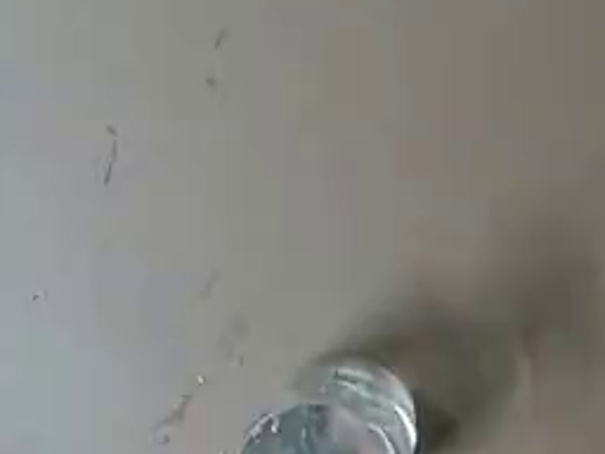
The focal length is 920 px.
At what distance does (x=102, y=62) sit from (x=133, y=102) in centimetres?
1.8

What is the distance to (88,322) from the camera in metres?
0.355

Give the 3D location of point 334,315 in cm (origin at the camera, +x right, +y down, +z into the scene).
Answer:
(1.2, 3.3, 33.9)

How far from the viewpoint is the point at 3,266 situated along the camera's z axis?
0.358 m

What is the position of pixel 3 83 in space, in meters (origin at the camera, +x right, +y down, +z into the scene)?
(-0.109, -0.052, 0.351)

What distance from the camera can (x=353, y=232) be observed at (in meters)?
0.336

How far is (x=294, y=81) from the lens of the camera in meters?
0.335

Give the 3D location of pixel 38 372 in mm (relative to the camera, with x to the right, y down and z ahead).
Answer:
(-102, 57, 359)

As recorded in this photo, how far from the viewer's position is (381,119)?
331 mm

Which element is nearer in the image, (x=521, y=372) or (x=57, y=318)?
(x=521, y=372)

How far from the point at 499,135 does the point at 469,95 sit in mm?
18

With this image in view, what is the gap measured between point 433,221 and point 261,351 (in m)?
0.081

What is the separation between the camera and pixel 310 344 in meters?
0.342

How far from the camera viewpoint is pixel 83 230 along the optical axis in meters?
0.352

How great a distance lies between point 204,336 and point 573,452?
5.73 inches

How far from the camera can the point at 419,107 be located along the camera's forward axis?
0.328 m

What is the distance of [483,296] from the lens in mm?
330

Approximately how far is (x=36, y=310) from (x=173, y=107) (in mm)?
95

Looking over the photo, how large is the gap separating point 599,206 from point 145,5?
0.579 ft
